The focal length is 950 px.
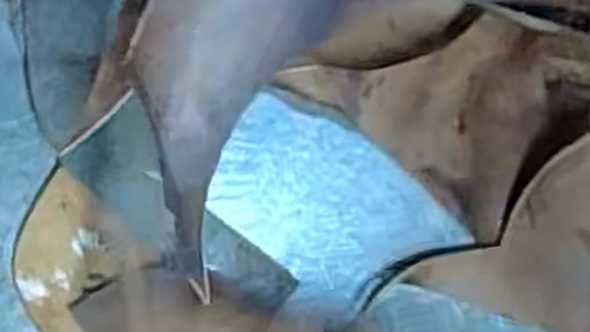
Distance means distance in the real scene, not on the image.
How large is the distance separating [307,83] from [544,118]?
0.441 ft

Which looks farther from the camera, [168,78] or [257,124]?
[257,124]

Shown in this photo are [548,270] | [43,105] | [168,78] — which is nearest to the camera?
[168,78]

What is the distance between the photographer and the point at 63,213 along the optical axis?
0.496 meters

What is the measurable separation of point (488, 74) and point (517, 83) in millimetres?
18

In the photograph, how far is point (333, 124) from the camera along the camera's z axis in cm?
53.4

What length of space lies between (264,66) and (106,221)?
18.9 cm

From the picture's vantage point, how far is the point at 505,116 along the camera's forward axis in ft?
1.798

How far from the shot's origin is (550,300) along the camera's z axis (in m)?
0.554

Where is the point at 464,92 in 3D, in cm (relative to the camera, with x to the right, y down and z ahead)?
(9.1, -4.1, 54.1)

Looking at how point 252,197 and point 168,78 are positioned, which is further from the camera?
point 252,197

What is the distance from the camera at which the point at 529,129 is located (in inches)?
21.73

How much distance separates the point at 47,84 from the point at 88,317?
0.125 m

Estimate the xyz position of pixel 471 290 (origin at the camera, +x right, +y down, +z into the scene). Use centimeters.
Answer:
(9.4, 6.6, 54.4)

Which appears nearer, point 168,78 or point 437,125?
point 168,78

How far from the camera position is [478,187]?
54.5 cm

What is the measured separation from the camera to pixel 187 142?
1.169 feet

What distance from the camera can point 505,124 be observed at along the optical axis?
548 mm

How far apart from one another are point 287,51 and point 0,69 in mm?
215

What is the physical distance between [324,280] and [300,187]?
52mm

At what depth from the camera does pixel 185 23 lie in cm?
33.7

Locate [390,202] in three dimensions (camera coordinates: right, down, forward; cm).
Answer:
(5.1, 1.9, 53.9)

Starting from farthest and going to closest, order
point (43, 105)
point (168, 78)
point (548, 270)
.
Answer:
point (548, 270)
point (43, 105)
point (168, 78)
